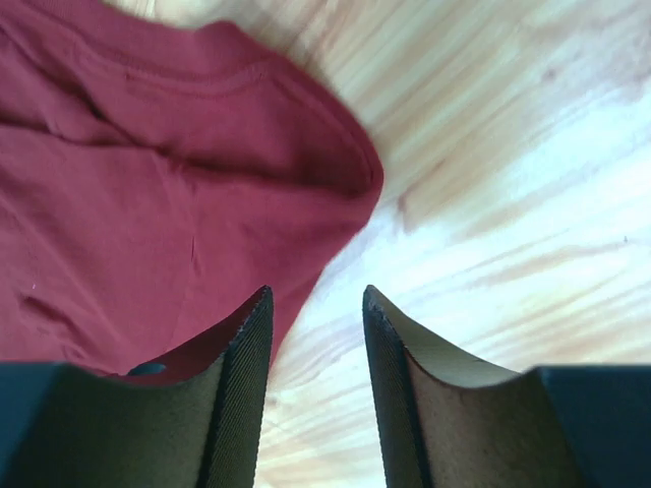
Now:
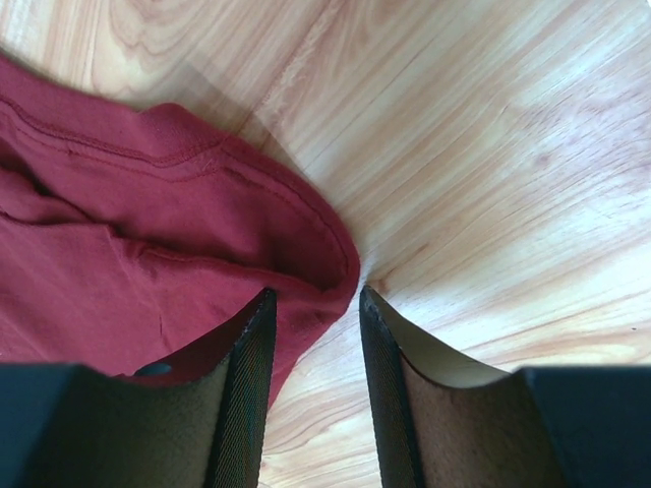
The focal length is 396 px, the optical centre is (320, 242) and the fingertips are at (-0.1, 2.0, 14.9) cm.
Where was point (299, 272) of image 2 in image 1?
[328, 183]
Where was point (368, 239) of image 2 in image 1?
[393, 155]
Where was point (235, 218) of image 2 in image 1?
[273, 133]
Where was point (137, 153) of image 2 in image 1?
[189, 75]
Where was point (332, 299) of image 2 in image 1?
[357, 211]
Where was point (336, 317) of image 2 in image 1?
[359, 228]
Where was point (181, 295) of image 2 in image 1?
[215, 216]
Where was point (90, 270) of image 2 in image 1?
[132, 194]
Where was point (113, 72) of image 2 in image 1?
[175, 1]
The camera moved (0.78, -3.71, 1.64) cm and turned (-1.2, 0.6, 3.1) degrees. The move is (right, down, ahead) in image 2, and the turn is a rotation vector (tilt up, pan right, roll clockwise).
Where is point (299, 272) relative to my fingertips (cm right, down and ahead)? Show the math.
Same point in image 1: (328, 183)
Lens distortion: small
Without the rotation = (328, 183) rotated by (1.2, -0.6, -3.1) degrees = (320, 174)
Disparity in y = 174 - 272 = -98 px
Pixels from centre = 174 - 242 = -68 px
Depth = (focal length * move down - pixels from centre * move ahead) / disparity = (396 * (-3.71) - (-68) * 1.64) / (-98) = (-1469.16 - (-111.52)) / (-98) = -1357.64 / (-98) = 13.9 cm
Right of the camera = (x - centre x) * depth / focal length = (299 - 320) * 13.9 / 396 = -0.7 cm
Down from the camera = (y - centre y) * depth / focal length = (272 - 242) * 13.9 / 396 = 1.1 cm
Offset = (right, down, depth) - fingertips = (-0.7, 1.1, 13.9) - (-0.1, 2.0, 14.9) = (-0.6, -0.9, -1.0) cm
If I closed now, would that point be between the fingertips? maybe
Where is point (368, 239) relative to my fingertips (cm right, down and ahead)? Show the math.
Same point in image 1: (393, 155)
Lens distortion: small
Without the rotation = (393, 155) rotated by (1.2, -0.6, -3.1) degrees = (384, 143)
Disparity in y = 143 - 239 = -96 px
Pixels from centre = 143 - 242 = -99 px
Depth = (focal length * move down - pixels from centre * move ahead) / disparity = (396 * (-3.71) - (-99) * 1.64) / (-96) = (-1469.16 - (-162.36)) / (-96) = -1306.8 / (-96) = 13.6 cm
Right of the camera = (x - centre x) * depth / focal length = (368 - 320) * 13.6 / 396 = 1.6 cm
Down from the camera = (y - centre y) * depth / focal length = (239 - 242) * 13.6 / 396 = -0.1 cm
Offset = (right, down, depth) - fingertips = (1.6, -0.1, 13.6) - (-0.1, 2.0, 14.9) = (1.7, -2.1, -1.3) cm
If I closed now, would that point be between the fingertips? no
